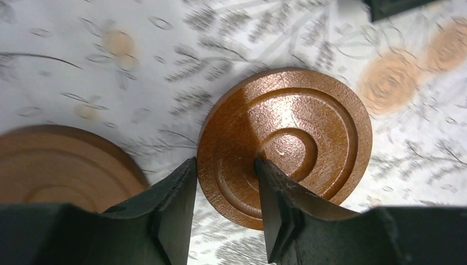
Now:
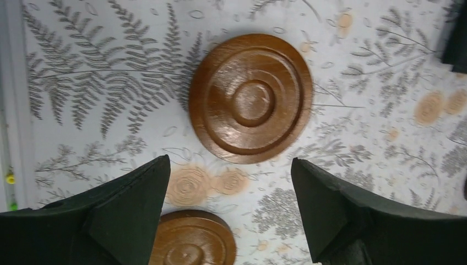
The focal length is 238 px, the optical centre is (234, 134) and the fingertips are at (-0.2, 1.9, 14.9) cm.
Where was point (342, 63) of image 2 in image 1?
[164, 99]
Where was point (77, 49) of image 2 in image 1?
out of view
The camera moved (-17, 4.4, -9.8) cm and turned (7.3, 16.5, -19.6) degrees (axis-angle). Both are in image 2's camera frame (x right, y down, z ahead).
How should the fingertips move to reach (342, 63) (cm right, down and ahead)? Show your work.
In image 1: (164, 99)
Lens distortion: small
Without the rotation = (164, 99) rotated by (-7.3, -16.5, 19.6) degrees = (97, 90)
Disparity in x = 97 - 342 = -245 px
Pixels from centre = 97 - 234 = -137 px
Depth = (focal length × move right - pixels from centre × move ahead) / disparity = (238 × (-17) - (-137) × (-9.8)) / (-245) = (-4046 - 1342.6) / (-245) = -5388.6 / (-245) = 22.0 cm
Right of the camera ≈ 10.1 cm
Down from the camera ≈ -6.7 cm
From the fingertips = (right, down, depth) - fingertips = (10.1, -6.7, 22.0) - (-0.2, 1.9, 14.9) = (10.3, -8.6, 7.1) cm
Between the fingers? no
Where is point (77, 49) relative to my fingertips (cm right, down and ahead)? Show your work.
In image 1: out of view, so can't triangulate
Depth by eye ≈ 16.1 cm
Right of the camera ≈ -10.8 cm
Down from the camera ≈ -5.8 cm
From the fingertips = (right, down, depth) - fingertips = (-10.8, -5.8, 16.1) - (-0.2, 1.9, 14.9) = (-10.6, -7.7, 1.2) cm
Between the fingers? no
